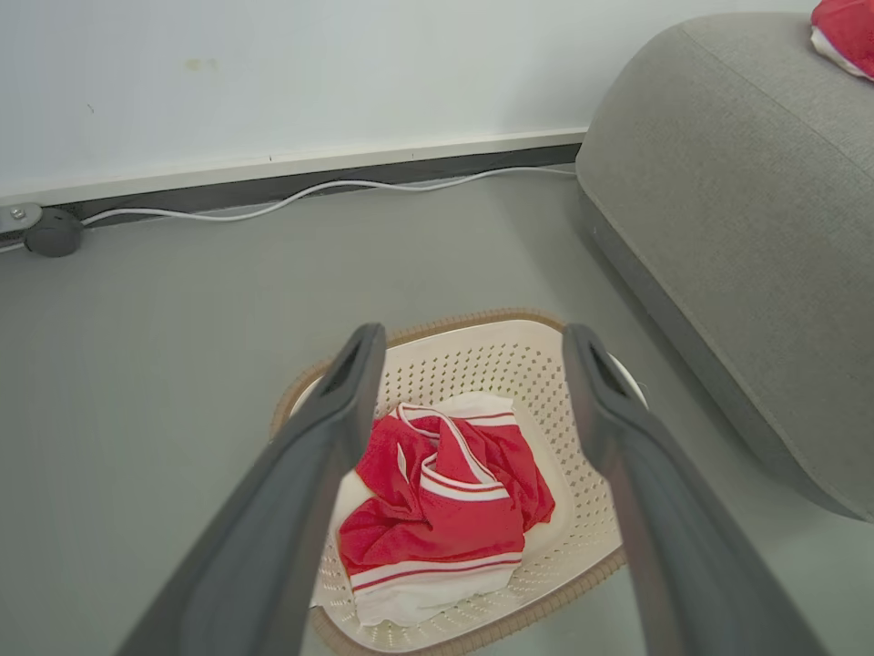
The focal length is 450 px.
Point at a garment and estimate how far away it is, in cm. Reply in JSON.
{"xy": [431, 538], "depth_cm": 34.3}
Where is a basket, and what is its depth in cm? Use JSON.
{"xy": [492, 352], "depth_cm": 41.7}
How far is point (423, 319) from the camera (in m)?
0.529
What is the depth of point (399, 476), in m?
0.375
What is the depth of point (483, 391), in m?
0.461
